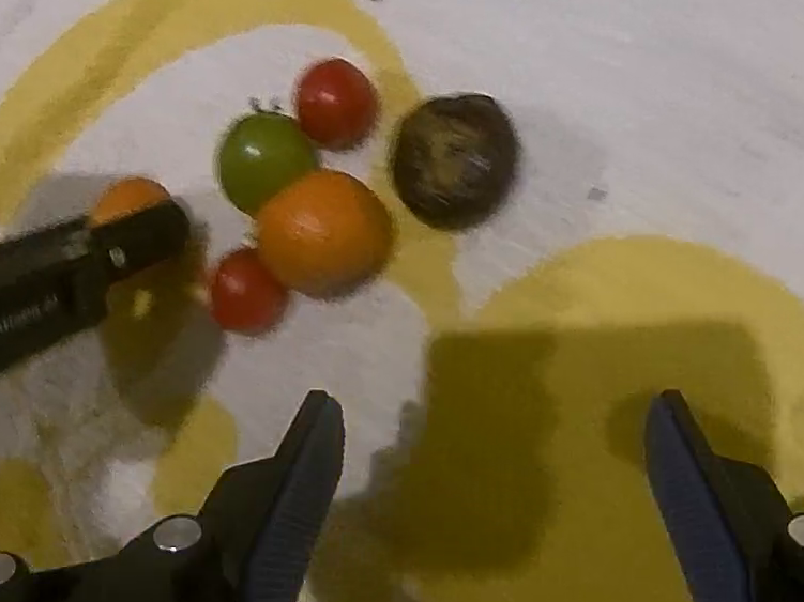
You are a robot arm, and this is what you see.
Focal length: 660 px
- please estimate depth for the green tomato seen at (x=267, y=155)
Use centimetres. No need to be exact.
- 20 centimetres
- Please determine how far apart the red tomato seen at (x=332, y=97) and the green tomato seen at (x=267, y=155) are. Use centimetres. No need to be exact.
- 3 centimetres
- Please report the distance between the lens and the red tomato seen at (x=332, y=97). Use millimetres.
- 202 millimetres
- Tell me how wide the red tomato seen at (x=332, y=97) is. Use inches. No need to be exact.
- 1 inch
